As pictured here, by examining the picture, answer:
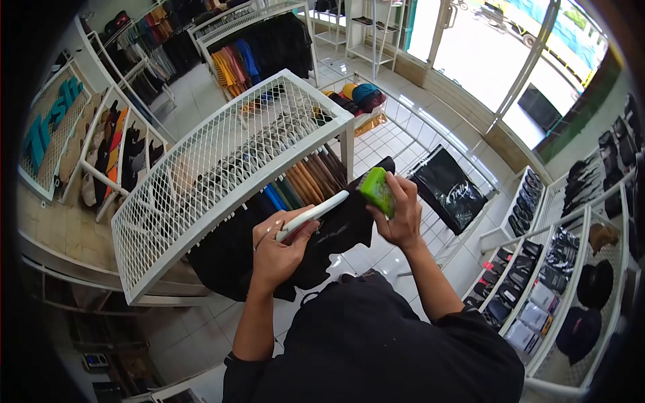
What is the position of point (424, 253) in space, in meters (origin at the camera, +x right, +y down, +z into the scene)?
(0.175, 0.103, 0.367)

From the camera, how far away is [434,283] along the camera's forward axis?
34.6 centimetres

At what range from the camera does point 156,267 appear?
0.407 meters

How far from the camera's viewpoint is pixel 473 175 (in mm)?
973

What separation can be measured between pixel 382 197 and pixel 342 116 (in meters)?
0.327

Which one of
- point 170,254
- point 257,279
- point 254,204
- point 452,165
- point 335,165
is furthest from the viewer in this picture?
point 452,165

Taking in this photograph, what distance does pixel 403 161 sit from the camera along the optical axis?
116.9 centimetres

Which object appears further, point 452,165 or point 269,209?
point 452,165

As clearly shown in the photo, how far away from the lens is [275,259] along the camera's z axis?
0.916ft

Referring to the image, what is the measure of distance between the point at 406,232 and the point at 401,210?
0.054 meters

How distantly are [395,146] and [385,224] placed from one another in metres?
0.990

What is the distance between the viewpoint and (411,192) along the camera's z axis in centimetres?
33.6

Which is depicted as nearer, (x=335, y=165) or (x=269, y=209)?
(x=269, y=209)

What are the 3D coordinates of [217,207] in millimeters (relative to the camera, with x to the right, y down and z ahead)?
(-294, 20, 464)

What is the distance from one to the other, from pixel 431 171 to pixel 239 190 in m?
0.941

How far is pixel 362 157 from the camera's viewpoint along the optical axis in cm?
120.8

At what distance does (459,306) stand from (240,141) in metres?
0.701

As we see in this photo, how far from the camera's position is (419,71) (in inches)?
72.12

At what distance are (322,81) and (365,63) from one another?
0.743 metres

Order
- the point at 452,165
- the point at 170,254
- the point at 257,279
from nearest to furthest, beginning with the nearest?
the point at 257,279
the point at 170,254
the point at 452,165

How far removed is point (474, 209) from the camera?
3.044 feet

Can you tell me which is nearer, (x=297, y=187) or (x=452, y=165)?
(x=297, y=187)

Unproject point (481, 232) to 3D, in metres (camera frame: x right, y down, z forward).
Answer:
(1.234, 0.271, 1.397)
